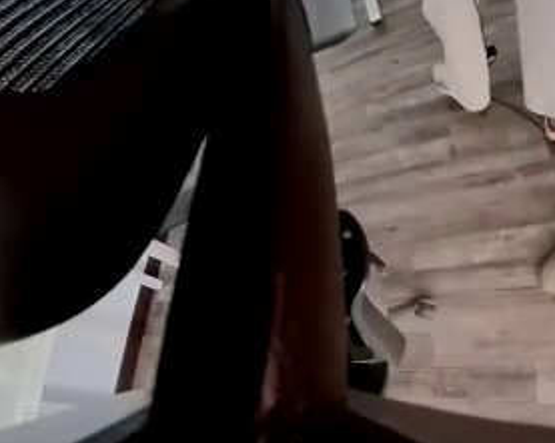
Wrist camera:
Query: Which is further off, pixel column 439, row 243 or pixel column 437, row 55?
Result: pixel column 437, row 55
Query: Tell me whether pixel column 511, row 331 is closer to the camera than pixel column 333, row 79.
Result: yep
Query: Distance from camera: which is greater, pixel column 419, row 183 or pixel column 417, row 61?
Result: pixel column 417, row 61
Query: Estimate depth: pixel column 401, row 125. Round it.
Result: about 1.2 m
